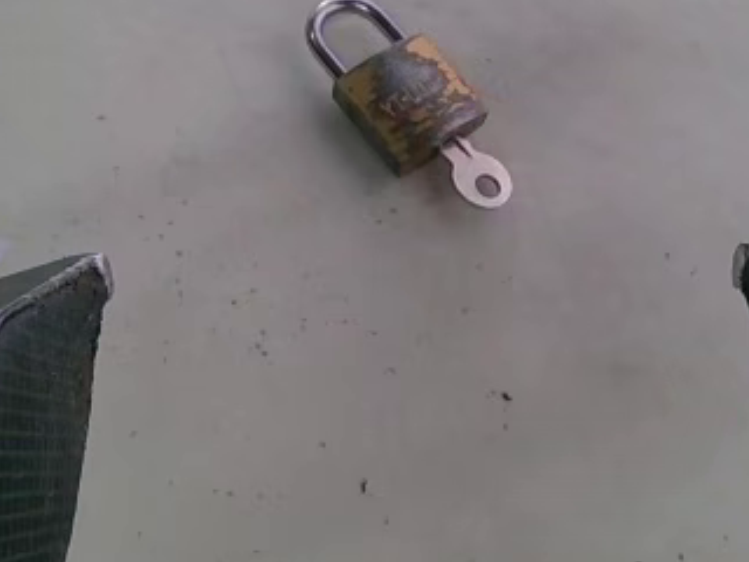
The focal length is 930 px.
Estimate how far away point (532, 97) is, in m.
0.20
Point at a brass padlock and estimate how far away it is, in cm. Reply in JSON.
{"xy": [403, 99], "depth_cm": 18.4}
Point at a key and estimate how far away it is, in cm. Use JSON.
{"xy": [476, 172], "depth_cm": 18.6}
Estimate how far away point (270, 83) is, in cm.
19.3
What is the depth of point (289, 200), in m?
0.18
